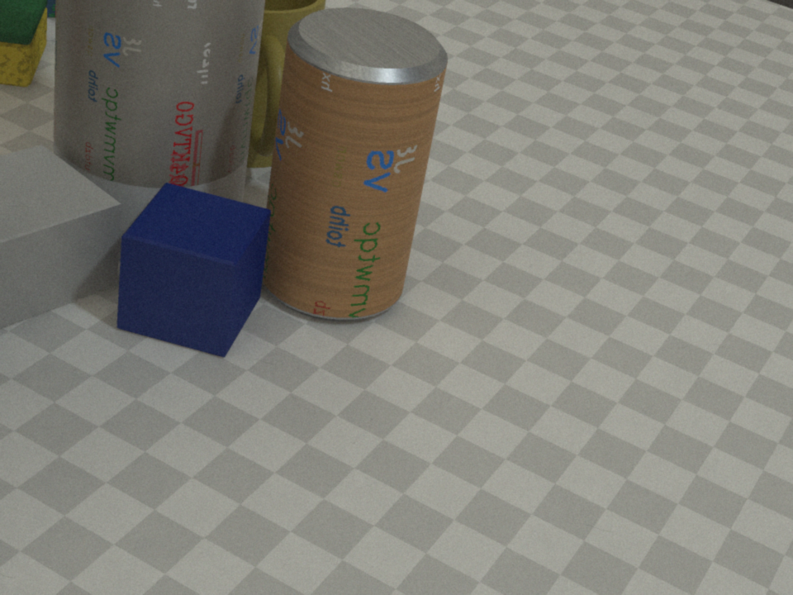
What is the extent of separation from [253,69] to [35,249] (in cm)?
12.4

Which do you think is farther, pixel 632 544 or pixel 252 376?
pixel 252 376

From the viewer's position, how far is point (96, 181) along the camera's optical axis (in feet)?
1.917

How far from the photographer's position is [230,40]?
1.834 ft

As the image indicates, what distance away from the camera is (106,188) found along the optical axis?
0.584 m

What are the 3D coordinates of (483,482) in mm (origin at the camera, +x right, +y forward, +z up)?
(34, 519, -71)

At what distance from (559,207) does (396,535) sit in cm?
27.3

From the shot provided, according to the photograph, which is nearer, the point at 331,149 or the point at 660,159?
the point at 331,149

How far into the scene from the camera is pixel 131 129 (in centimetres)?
56.6

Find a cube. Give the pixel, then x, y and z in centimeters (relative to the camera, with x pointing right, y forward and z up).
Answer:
(192, 268), at (-8.1, 53.6, 1.1)

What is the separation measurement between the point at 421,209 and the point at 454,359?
12.5 centimetres

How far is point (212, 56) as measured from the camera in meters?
0.557

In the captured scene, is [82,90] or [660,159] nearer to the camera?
[82,90]

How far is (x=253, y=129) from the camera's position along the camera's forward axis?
2.214ft

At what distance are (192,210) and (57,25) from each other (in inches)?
3.90

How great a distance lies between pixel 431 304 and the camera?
2.015 ft

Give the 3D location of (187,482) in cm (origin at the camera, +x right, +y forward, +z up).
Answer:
(-7.6, 49.3, -6.8)

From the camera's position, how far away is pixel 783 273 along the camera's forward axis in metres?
0.689
